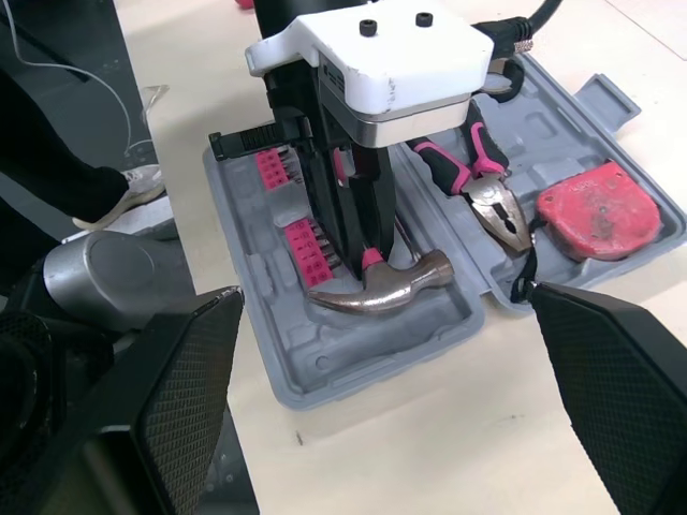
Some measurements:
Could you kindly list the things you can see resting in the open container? A hammer, pliers, a red tape measure and pink holders with small metal pieces.
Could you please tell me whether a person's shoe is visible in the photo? Yes, a light-coloured shoe is visible at the left side.
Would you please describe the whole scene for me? An open grey plastic case holding hand tools with pink and black parts lies on a pale tabletop. A black and white device on an arm reaches over the case, and dark gripper fingers frame the bottom of the view. Part of a person's leg and foot can be seen beyond the table's edge on the left.
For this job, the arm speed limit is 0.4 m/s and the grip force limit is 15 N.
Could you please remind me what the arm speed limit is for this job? The arm speed limit for this job is 0.4 m/s.
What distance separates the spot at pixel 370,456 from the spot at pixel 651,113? 29.3 centimeters.
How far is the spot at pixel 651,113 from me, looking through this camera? 29.0 centimeters.
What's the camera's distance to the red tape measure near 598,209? 23.8 centimeters.
